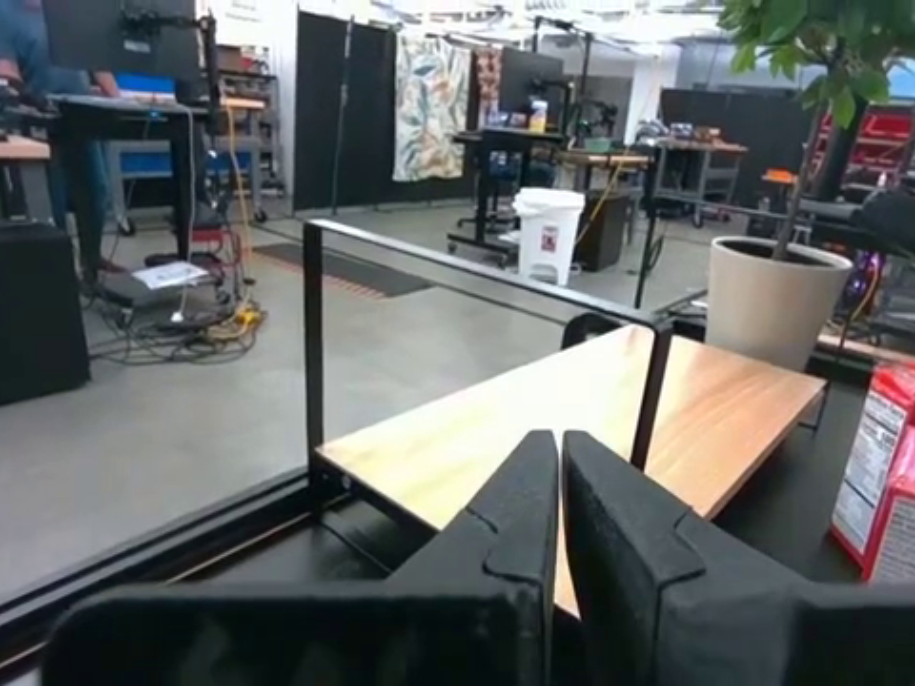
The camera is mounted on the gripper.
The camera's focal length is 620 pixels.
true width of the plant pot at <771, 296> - 11 centimetres.
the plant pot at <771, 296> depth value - 57 centimetres.
